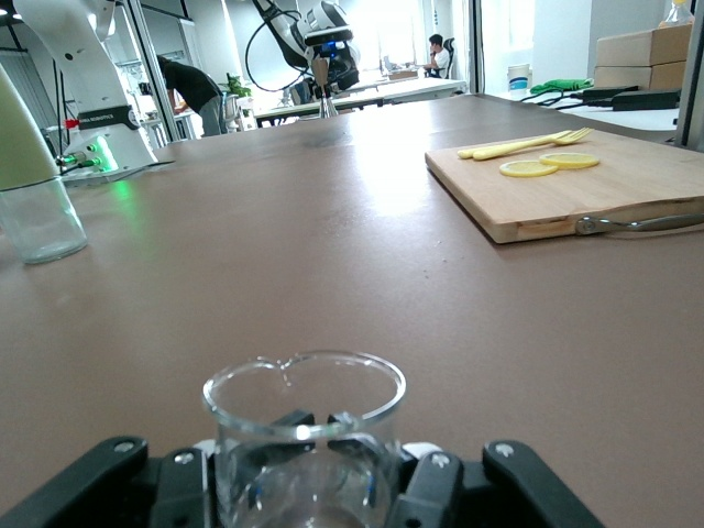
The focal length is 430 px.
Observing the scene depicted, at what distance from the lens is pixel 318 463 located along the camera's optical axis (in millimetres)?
118

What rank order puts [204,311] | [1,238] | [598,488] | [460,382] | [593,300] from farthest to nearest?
[1,238] > [204,311] > [593,300] > [460,382] > [598,488]

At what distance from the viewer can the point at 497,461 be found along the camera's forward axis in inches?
4.00

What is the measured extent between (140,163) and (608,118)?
1.005m

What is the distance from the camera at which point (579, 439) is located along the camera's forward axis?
0.158 m

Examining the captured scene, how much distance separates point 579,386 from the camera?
0.597 ft

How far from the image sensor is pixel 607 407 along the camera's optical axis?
169 mm

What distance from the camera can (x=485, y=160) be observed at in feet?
1.695

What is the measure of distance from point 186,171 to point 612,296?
88.1cm

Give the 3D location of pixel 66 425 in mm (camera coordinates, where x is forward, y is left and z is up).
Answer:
(210, 144, -79)

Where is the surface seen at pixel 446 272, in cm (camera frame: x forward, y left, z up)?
(29.8, -6.4, -0.5)

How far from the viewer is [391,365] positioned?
20.7cm

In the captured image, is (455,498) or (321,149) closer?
(455,498)

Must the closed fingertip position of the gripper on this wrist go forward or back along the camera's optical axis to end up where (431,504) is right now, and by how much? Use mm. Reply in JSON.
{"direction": "back", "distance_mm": 71}

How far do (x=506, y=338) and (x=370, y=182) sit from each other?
15.38 inches

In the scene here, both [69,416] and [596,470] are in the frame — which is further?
[69,416]

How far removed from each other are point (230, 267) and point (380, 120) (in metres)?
0.974

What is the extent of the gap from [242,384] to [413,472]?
0.123m

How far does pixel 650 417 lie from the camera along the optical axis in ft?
0.532

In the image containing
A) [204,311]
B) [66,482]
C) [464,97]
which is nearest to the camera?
[66,482]

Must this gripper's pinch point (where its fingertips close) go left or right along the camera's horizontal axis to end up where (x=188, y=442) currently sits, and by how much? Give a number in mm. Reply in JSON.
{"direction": "left", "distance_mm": 63}

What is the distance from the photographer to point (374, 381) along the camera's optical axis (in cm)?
21.0

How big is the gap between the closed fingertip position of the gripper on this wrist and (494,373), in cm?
8.4

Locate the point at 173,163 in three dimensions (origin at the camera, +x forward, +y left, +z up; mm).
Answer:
(1068, 458, 258)

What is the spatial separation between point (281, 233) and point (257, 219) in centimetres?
7.4

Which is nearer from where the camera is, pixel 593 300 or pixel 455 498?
pixel 455 498

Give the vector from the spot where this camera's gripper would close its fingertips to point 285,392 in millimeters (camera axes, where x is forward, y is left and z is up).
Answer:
(40, 23, -1)
